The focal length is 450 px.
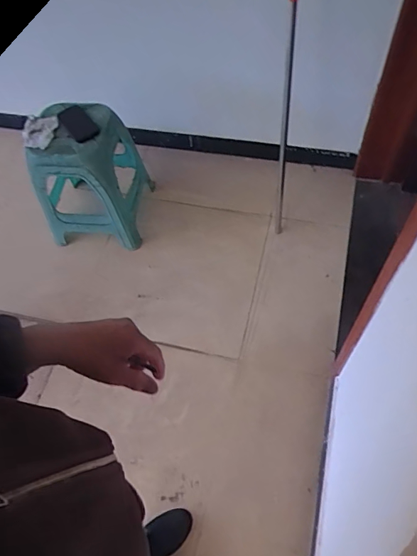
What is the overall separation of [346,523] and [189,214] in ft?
3.715

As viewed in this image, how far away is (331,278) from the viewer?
1.533 metres

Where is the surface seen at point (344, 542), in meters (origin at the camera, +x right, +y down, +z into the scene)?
(0.341, 0.666, 1.130)

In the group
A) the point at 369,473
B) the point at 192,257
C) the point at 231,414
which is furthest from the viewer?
the point at 192,257

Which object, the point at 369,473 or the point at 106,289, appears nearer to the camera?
the point at 369,473

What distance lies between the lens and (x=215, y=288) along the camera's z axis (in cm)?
155.0

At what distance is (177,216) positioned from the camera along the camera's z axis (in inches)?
67.41

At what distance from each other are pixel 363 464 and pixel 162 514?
56.0cm

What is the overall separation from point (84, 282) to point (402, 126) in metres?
1.228

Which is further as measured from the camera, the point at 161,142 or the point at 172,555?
the point at 161,142

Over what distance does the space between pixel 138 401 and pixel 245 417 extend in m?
0.337

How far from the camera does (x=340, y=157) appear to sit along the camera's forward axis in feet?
5.540

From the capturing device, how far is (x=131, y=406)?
4.577ft

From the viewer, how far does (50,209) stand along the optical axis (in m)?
1.606

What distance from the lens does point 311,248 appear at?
1.605 m

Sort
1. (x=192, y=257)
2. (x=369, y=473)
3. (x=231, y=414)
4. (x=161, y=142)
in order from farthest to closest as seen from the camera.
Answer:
(x=161, y=142)
(x=192, y=257)
(x=231, y=414)
(x=369, y=473)

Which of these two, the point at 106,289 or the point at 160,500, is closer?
the point at 160,500

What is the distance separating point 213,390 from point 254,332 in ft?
0.743

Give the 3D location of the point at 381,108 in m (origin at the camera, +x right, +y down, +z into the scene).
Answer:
(0.563, -0.554, 1.454)

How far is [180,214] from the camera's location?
68.15 inches

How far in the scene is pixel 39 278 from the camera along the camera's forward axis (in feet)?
5.669

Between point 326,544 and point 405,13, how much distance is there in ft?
4.610

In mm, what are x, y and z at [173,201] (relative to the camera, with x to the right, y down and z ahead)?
(-139, -306, 1777)
